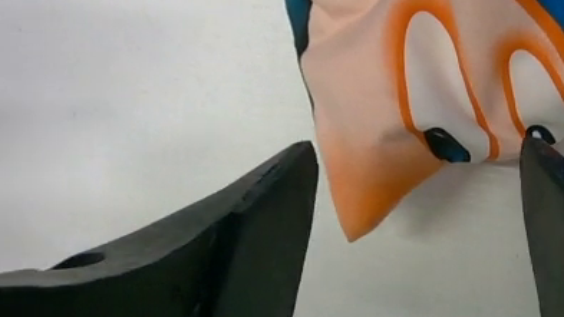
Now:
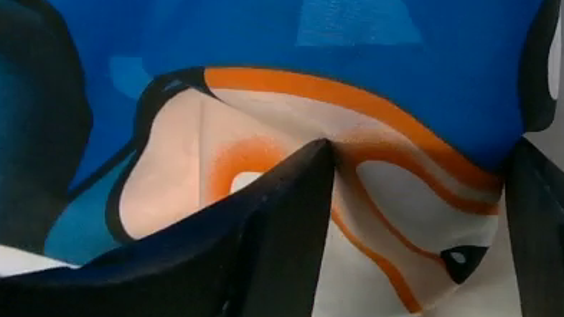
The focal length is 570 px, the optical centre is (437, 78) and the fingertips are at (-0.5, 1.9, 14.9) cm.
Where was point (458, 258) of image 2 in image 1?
[536, 135]
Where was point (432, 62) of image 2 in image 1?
out of view
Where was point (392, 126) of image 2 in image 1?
[549, 38]
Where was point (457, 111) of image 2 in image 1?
out of view
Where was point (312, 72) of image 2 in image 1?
out of view
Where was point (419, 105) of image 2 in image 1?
out of view
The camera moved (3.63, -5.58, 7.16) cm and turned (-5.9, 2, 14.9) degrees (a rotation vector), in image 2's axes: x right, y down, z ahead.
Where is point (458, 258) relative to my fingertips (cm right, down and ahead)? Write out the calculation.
Match in image 1: (536, 135)
Lens distortion: small
With the camera's turn undone = (536, 135) rotated by (5.9, -2, -14.9) degrees = (519, 52)
Disparity in y = 52 − 258 = -206 px
Pixels from centre = 52 − 78 = -26 px
Depth = (focal length × move down − pixels from centre × move ahead) ÷ disparity = (570 × (-5.58) − (-26) × 7.16) ÷ (-206) = (-3180.6 − (-186.16)) ÷ (-206) = -2994.44 ÷ (-206) = 14.5 cm
Right of the camera = (x − centre x) × depth ÷ focal length = (458 − 437) × 14.5 ÷ 570 = 0.5 cm
Down from the camera = (y − centre y) × depth ÷ focal length = (258 − 78) × 14.5 ÷ 570 = 4.6 cm
Offset = (right, down, depth) − fingertips = (0.5, 4.6, 14.5) − (-0.5, 1.9, 14.9) = (1.0, 2.7, -0.4) cm
Would closing now pinch that exact spot? maybe
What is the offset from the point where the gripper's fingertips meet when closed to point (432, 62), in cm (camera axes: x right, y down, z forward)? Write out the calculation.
Match in image 1: out of view, so can't triangulate
Depth by eye ≈ 13.1 cm
Right of the camera = (x − centre x) × depth ÷ focal length = (432 − 437) × 13.1 ÷ 570 = -0.1 cm
Down from the camera = (y − centre y) × depth ÷ focal length = (62 − 78) × 13.1 ÷ 570 = -0.4 cm
Offset = (right, down, depth) − fingertips = (-0.1, -0.4, 13.1) − (-0.5, 1.9, 14.9) = (0.4, -2.3, -1.8) cm
Would closing now pinch that exact spot? no
